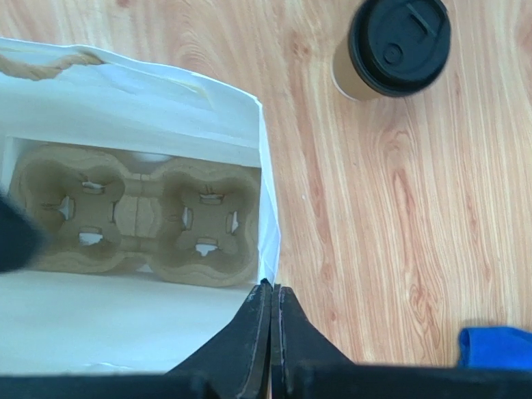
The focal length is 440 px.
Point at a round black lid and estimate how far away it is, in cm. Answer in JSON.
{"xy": [399, 31], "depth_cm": 35.0}
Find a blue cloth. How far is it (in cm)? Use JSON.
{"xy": [499, 347], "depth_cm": 48.8}
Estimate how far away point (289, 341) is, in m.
0.094
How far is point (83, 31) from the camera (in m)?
0.398
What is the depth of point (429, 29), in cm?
35.5
